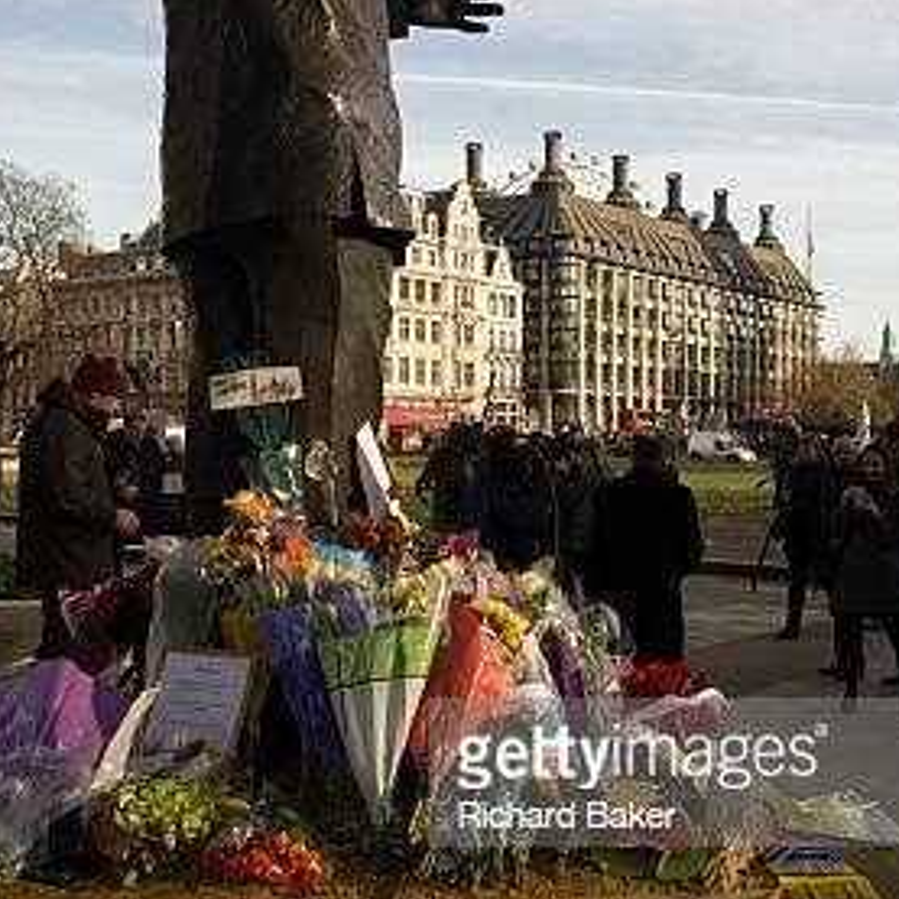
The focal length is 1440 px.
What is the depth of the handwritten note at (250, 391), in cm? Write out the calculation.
Edge pixels: (208, 393), (302, 382)
Physical size ~ 21.6 cm
Apparent size = sqrt((302 - 208)**2 + (393 - 382)**2) = 95 px
Distance from the camera = focal length * physical size / apparent size = 1440 * 21.6 / 95 = 327.4 cm
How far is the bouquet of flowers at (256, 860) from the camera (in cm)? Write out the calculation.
Edge pixels: (201, 855), (328, 876)
Physical size ~ 22.2 cm
Apparent size = sqrt((328 - 201)**2 + (876 - 855)**2) = 129 px
Distance from the camera = focal length * physical size / apparent size = 1440 * 22.2 / 129 = 247.8 cm
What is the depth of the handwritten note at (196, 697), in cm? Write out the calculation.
Edge pixels: (151, 704), (248, 704)
Physical size ~ 19.0 cm
Apparent size = 248 - 151 = 97 px
Distance from the camera = focal length * physical size / apparent size = 1440 * 19.0 / 97 = 282.1 cm
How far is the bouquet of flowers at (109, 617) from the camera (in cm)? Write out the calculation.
Edge pixels: (139, 564), (139, 672)
Physical size ~ 24.8 cm
Apparent size = 672 - 564 = 108 px
Distance from the camera = focal length * physical size / apparent size = 1440 * 24.8 / 108 = 330.7 cm
